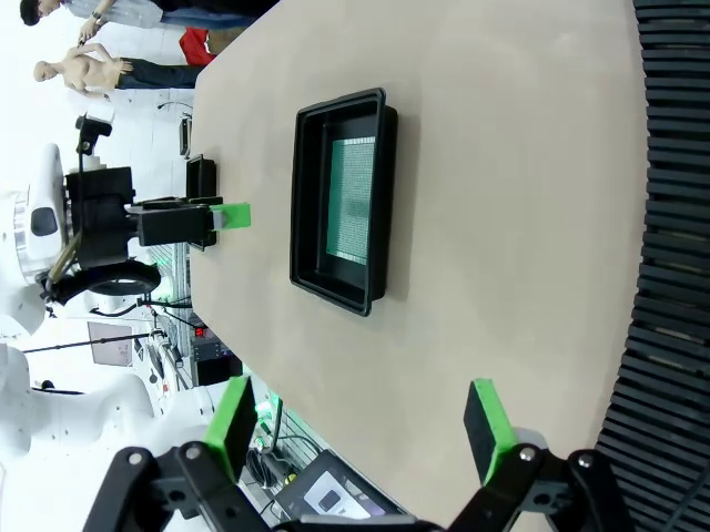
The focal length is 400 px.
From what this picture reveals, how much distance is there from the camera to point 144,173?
2976 millimetres

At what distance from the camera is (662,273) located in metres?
0.152

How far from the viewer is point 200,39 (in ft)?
8.266

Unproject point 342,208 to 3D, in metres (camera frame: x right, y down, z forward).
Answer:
(-0.012, -0.068, 0.398)

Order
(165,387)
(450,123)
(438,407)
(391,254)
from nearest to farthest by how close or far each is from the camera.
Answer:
(450,123), (438,407), (391,254), (165,387)

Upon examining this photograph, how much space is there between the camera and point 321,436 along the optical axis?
18.76 inches

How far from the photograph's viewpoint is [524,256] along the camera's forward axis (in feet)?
0.796

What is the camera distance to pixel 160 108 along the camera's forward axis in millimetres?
2940

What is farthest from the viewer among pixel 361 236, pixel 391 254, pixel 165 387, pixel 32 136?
pixel 32 136

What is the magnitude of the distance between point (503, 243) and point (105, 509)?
257 mm

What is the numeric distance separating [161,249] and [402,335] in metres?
2.100

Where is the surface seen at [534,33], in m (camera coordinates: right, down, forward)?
(0.120, -0.161, 0.210)

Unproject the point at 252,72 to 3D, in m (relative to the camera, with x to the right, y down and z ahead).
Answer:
(-0.164, -0.327, 0.566)

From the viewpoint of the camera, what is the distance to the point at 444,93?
0.280 metres

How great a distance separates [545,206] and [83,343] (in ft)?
9.006

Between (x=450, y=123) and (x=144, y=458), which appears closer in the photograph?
(x=144, y=458)

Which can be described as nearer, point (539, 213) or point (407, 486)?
point (539, 213)

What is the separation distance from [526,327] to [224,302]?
1.986 ft

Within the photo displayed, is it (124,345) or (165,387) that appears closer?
(165,387)

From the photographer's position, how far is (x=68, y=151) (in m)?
2.535

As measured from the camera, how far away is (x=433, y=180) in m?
0.300

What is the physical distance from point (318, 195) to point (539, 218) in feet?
0.822

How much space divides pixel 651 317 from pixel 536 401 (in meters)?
0.107
